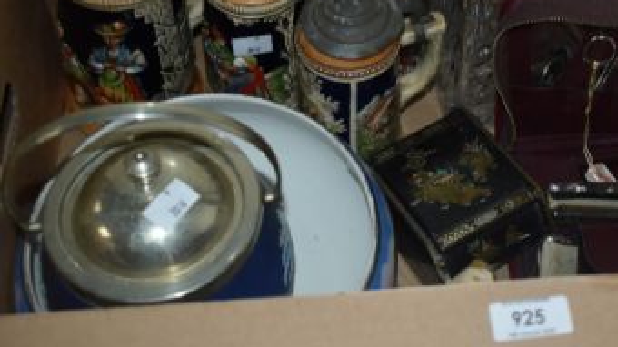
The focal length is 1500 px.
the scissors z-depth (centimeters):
104.1
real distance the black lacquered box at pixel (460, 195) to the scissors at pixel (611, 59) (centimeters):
14.2
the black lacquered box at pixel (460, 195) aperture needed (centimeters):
9.7
